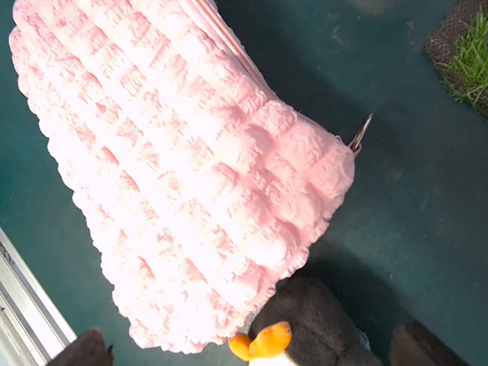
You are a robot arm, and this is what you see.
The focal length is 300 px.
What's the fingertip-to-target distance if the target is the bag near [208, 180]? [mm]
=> 102
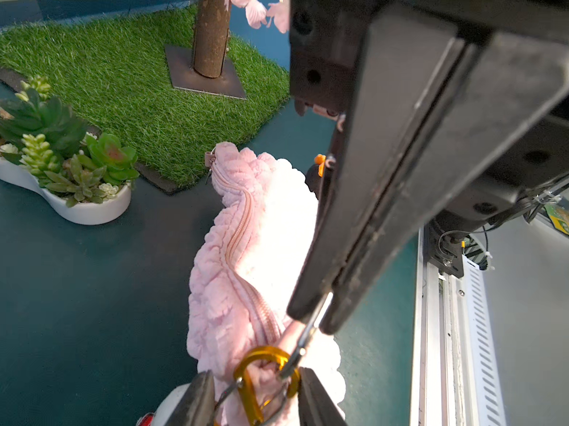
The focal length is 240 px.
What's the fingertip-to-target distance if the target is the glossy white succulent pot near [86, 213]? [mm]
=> 229
